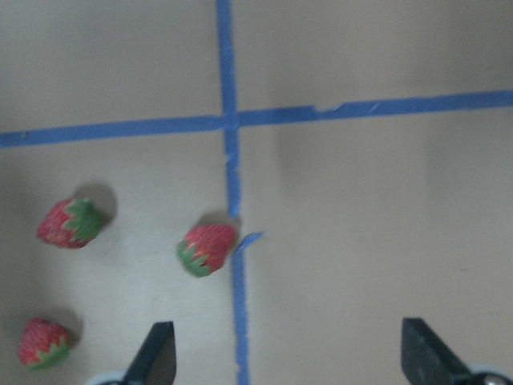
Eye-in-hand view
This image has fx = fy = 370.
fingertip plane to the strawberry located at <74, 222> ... 118 mm
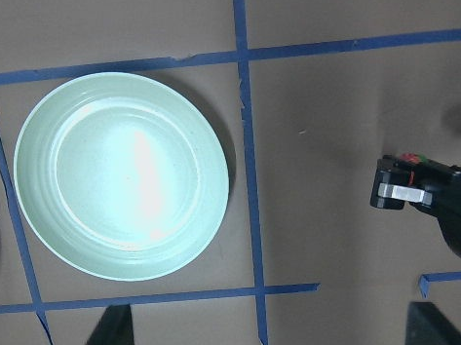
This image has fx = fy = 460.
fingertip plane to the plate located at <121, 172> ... 281 mm
